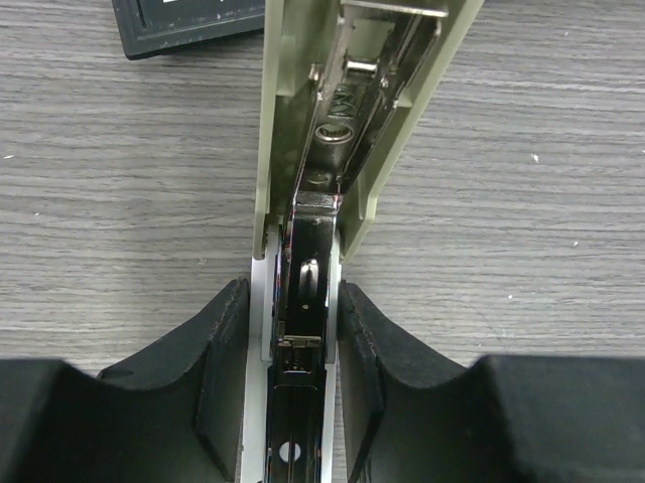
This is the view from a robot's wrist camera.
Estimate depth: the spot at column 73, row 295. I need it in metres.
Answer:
Relative to the camera, the spot at column 73, row 295 sits at a depth of 0.142 metres.
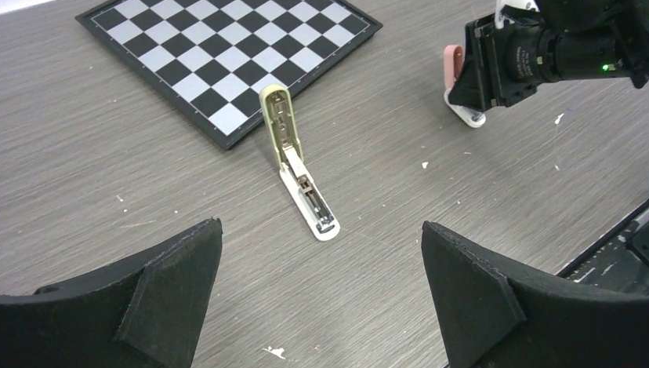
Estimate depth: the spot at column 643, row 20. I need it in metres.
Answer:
Relative to the camera, the spot at column 643, row 20 sits at a depth of 0.253 metres.
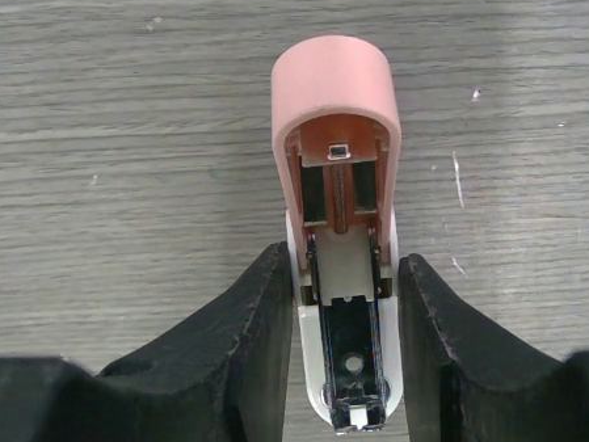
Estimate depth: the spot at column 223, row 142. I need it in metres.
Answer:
Relative to the camera, the spot at column 223, row 142 sits at a depth of 0.165 metres.
